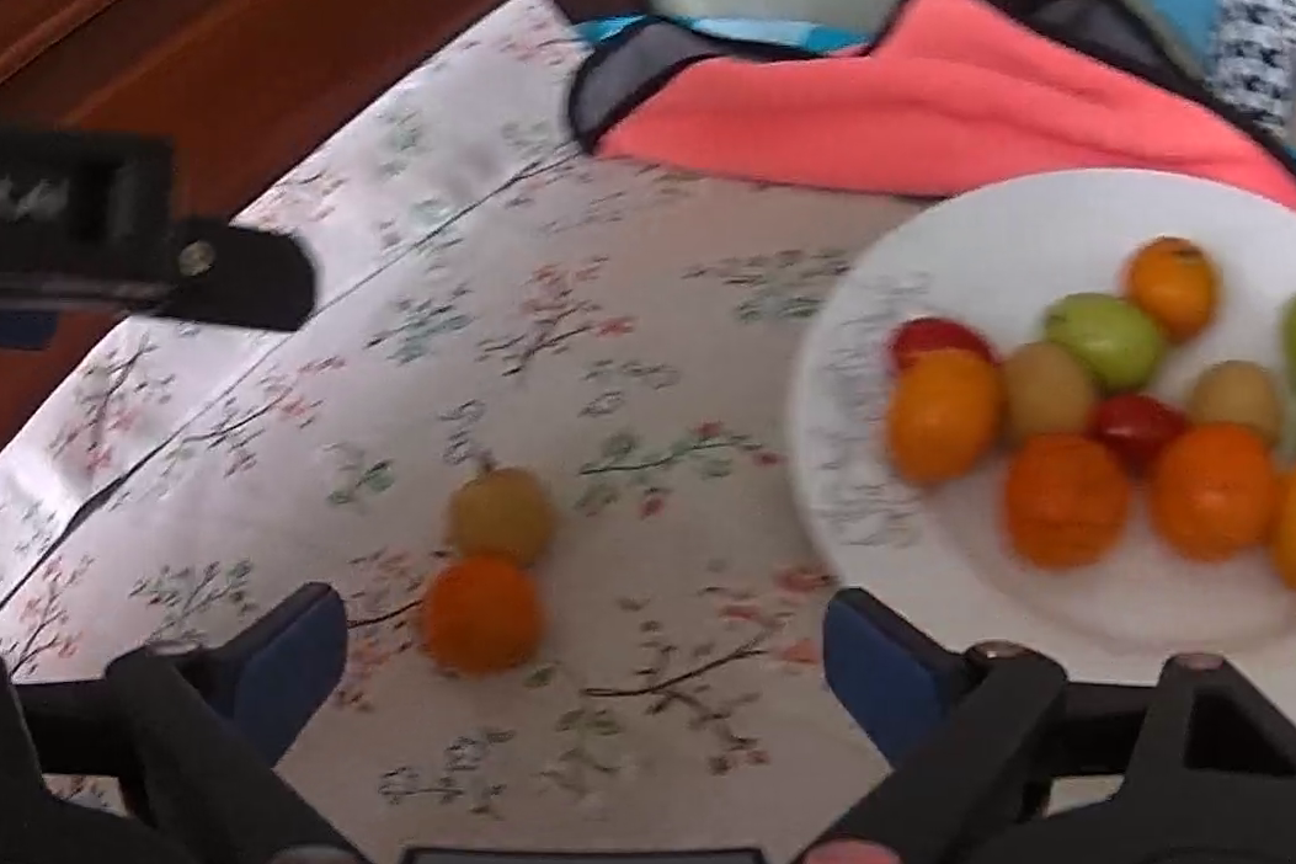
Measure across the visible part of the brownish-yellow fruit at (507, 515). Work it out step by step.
True size ~ 3.0 cm
Endpoints: (448, 508), (557, 522)
Apparent size = sqrt((557 - 448)**2 + (522 - 508)**2) = 110 px
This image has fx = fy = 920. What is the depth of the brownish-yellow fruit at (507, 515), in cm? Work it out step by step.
Distance from the camera = focal length * true size / apparent size = 920 * 3.0 / 110 = 25.1 cm
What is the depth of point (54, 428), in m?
0.33
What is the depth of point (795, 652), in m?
0.20
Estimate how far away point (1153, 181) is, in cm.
25.9
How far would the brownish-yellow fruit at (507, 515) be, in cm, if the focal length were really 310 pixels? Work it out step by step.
Distance from the camera = focal length * true size / apparent size = 310 * 3.0 / 110 = 8.5 cm
